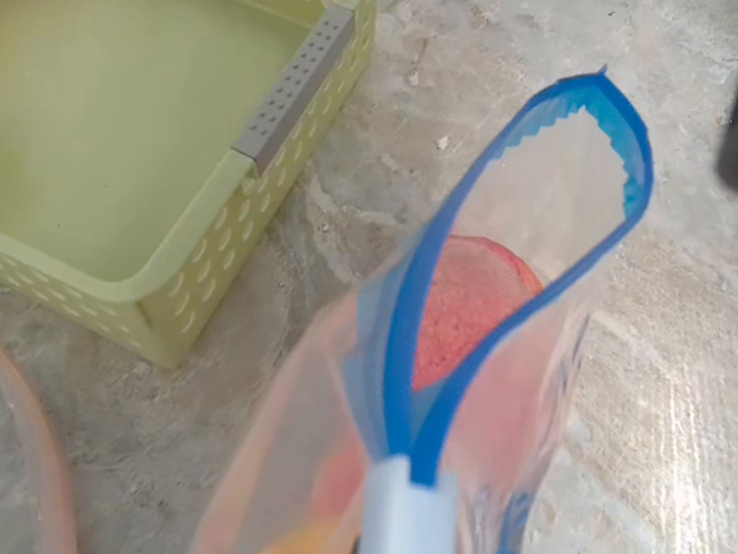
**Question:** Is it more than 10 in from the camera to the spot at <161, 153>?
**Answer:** yes

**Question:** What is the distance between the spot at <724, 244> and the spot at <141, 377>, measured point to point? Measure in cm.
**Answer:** Close to 26.5 cm.

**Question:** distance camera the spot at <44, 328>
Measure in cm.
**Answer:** The depth is 32.5 cm.

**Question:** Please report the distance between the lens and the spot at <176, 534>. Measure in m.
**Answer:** That's 0.290 m.

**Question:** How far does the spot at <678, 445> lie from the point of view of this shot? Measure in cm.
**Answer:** 30.2 cm from the camera.

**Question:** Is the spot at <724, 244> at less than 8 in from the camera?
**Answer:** no

